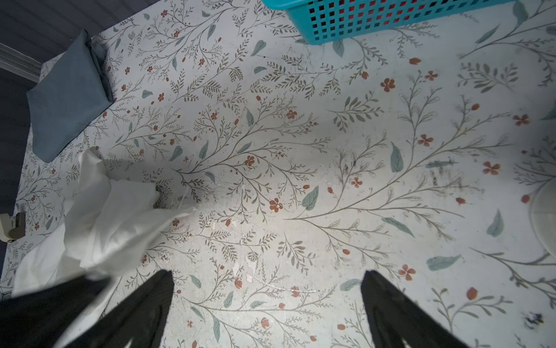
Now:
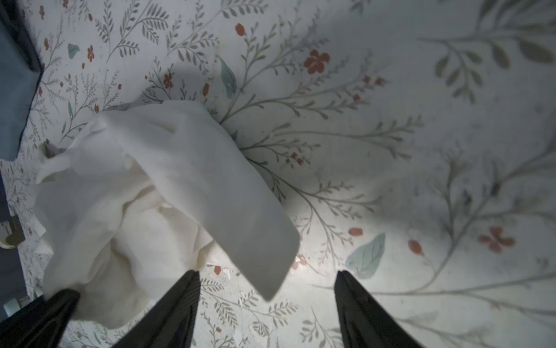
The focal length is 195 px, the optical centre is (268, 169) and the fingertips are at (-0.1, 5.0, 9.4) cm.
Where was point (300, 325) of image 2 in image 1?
[277, 246]
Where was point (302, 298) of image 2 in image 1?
[279, 228]
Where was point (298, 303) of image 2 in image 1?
[277, 232]
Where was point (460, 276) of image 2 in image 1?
[346, 200]
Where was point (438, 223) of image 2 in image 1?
[337, 178]
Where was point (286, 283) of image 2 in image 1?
[271, 221]
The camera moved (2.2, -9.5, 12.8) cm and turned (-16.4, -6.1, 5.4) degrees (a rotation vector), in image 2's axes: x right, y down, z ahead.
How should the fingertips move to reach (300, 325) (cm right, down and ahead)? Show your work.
Match in image 1: (277, 246)
Lens distortion: small
Corrected for the turn = (277, 246) rotated by (16.4, 6.1, -5.4) degrees = (301, 185)
Parallax in y = 185 - 325 = -140 px
Pixels from centre = 185 - 169 = 16 px
Depth = (focal length · move down - pixels from centre · move ahead) / parallax = (195 · (-9.5) - 16 · 12.8) / (-140) = (-1852.5 - 204.8) / (-140) = -2057.3 / (-140) = 14.7 cm
Right of the camera ≈ 2.4 cm
Down from the camera ≈ 11.0 cm
From the fingertips = (right, down, depth) - fingertips = (2.4, 11.0, 14.7) - (-0.1, 5.0, 9.4) = (2.5, 6.0, 5.3) cm
Would the fingertips close on that exact spot? no
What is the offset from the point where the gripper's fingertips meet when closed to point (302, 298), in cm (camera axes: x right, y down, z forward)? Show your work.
Match in image 1: (279, 228)
Lens distortion: small
Corrected for the turn = (279, 228) rotated by (16.4, 6.1, -5.4) degrees = (302, 169)
Parallax in y = 169 - 298 = -129 px
Pixels from centre = 169 - 169 = 0 px
Depth = (focal length · move down - pixels from centre · move ahead) / parallax = (195 · (-9.5) - 0 · 12.8) / (-129) = (-1852.5 - 0) / (-129) = -1852.5 / (-129) = 14.4 cm
Right of the camera ≈ 2.5 cm
Down from the camera ≈ 8.9 cm
From the fingertips = (right, down, depth) - fingertips = (2.5, 8.9, 14.4) - (-0.1, 5.0, 9.4) = (2.6, 3.9, 5.0) cm
Would the fingertips close on that exact spot? no
